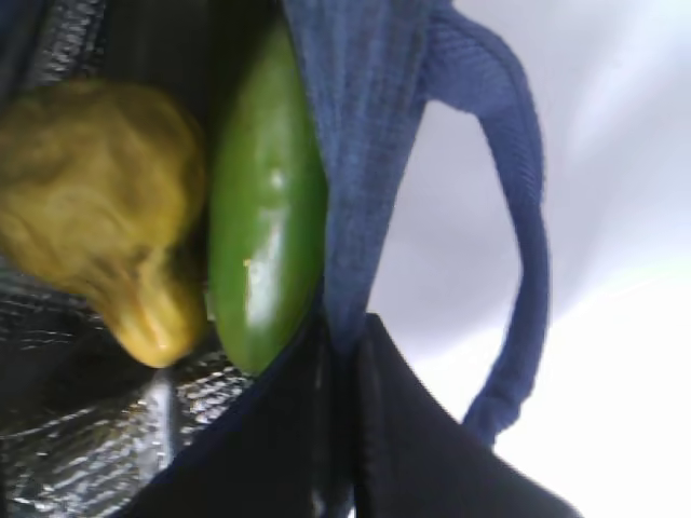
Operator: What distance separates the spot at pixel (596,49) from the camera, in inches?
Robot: 9.0 in
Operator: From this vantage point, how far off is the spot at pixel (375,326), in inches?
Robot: 4.3 in
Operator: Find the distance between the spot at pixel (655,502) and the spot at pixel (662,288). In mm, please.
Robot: 93 mm
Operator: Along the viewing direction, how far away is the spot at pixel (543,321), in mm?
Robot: 237 mm
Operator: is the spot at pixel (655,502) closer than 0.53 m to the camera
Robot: yes
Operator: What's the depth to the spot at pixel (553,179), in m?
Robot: 0.236 m
